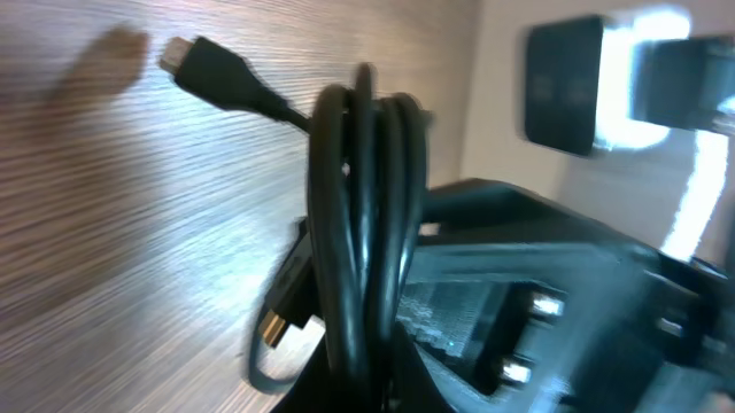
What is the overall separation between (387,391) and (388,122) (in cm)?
5.8

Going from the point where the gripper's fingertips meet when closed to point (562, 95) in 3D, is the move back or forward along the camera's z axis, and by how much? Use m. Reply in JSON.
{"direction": "forward", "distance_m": 0.024}

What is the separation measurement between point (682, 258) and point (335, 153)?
9.9 cm

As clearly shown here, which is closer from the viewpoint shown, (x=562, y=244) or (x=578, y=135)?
(x=562, y=244)

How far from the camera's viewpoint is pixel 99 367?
14.4 cm

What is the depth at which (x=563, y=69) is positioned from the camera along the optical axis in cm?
11.7

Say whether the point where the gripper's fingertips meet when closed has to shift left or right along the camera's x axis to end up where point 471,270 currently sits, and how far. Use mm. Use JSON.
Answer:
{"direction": "right", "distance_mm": 27}

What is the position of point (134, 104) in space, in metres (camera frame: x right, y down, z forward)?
(-0.087, -0.038, 0.137)

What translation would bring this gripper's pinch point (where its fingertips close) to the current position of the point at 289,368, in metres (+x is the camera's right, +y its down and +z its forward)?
(-0.059, 0.091, 0.190)

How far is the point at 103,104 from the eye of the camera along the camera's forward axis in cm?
12.7

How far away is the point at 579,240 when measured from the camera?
0.314ft

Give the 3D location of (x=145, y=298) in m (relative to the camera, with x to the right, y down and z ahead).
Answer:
(-0.095, 0.039, 0.157)

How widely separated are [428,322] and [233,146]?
135mm

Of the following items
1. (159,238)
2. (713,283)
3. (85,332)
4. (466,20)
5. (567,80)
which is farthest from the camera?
(466,20)

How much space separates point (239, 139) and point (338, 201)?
5.27 inches

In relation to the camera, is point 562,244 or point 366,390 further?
point 562,244

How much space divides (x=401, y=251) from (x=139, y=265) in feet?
0.409

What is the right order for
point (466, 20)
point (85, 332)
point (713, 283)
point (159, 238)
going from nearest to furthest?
point (713, 283) → point (85, 332) → point (159, 238) → point (466, 20)

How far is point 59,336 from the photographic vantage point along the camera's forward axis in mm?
128

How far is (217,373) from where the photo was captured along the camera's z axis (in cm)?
20.9

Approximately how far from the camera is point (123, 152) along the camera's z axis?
137 mm

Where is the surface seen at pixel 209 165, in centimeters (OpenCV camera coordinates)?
(-7.5, -2.0, 17.6)

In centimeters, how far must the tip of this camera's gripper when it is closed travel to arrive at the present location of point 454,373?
3.0

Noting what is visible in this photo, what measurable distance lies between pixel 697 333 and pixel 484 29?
76.8 centimetres

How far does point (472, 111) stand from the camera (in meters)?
0.801

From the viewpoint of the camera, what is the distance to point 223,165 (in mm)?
183
